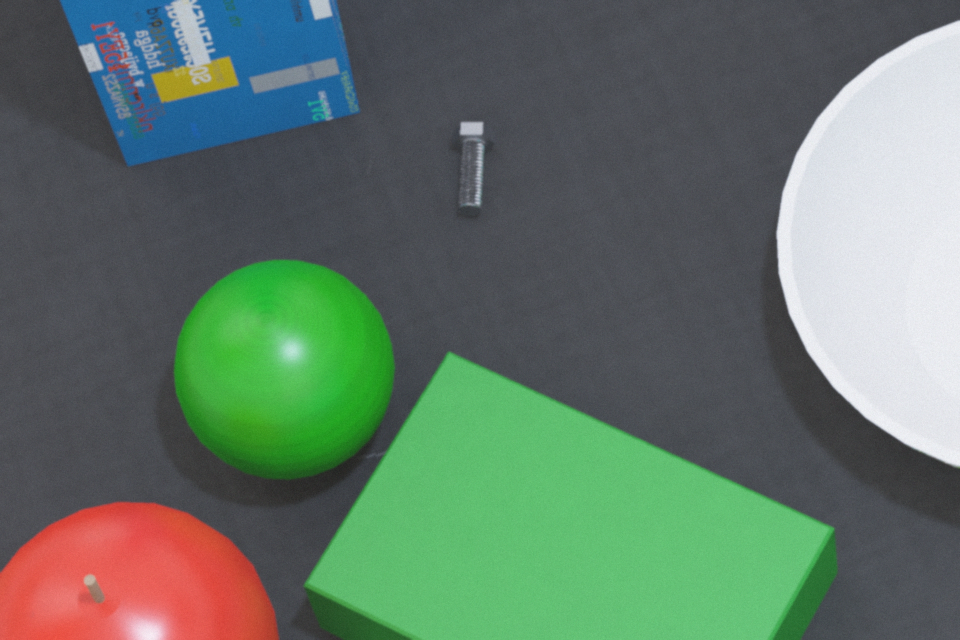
Measure the straight-line distance from the ball located at column 284, row 369 to point column 644, row 281.
A) 175 millimetres
B) 103 millimetres
Answer: B
Measure the straight-line distance from point column 32, row 165 to the bolt located at column 472, row 163.
A) 114 millimetres
B) 57 millimetres
Answer: A
Measure the straight-line distance from the box located at column 558, row 533 to point column 154, row 105.
A) 304 millimetres
B) 80 millimetres
C) 156 millimetres
Answer: C
Measure the straight-line distance from point column 729, row 572 to point column 105, row 165.
A) 103 millimetres
B) 205 millimetres
Answer: B
Measure the straight-line distance from point column 230, row 367 to point column 883, row 260.
A) 27 millimetres
B) 160 millimetres
C) 49 millimetres
D) 88 millimetres
Answer: B
Find the depth of the ball located at column 284, row 369.
A) 556 millimetres
B) 814 millimetres
Answer: B
Tell me the distance between the camera and the bolt located at column 472, row 163.
A) 2798 millimetres
B) 881 millimetres
C) 1570 millimetres
Answer: B
